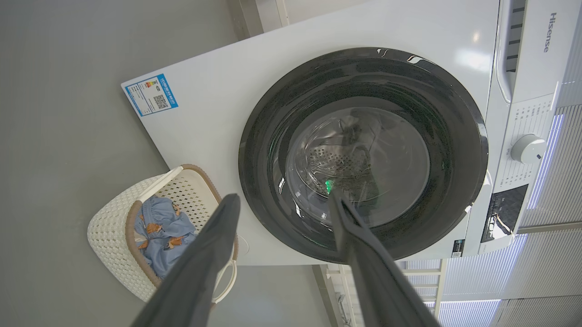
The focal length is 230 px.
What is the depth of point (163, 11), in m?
0.602
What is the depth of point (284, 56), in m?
0.361
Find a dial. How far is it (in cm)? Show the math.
Position in the image: (528, 149)
Opposite edges: (522, 163), (535, 135)
Size in pixels = √((535 - 522)² + (163 - 135)²) = 31 px
True size ≈ 5.3 cm
Depth = focal length · true size / size in pixels = 230 · 5.3 / 31 = 39.3 cm
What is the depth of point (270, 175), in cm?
46.1
